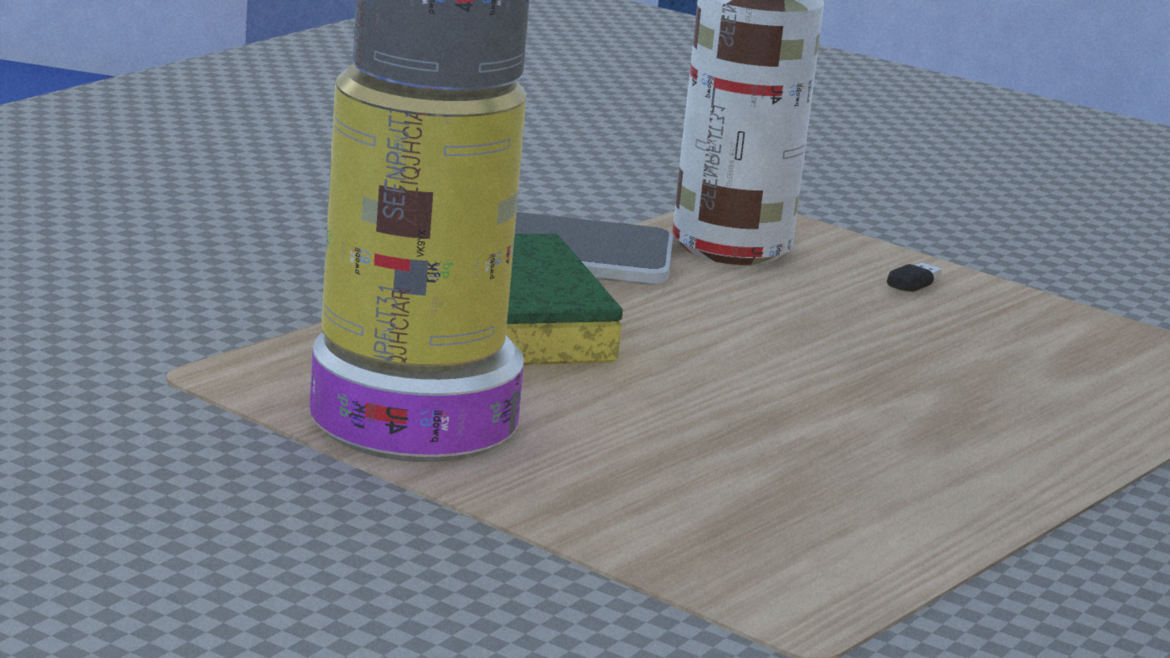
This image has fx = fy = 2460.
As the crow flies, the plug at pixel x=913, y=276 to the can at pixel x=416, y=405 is 0.35 m.
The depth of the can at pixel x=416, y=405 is 0.95 m.
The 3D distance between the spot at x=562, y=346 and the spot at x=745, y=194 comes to 0.18 m.
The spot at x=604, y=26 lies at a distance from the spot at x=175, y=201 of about 0.51 m.
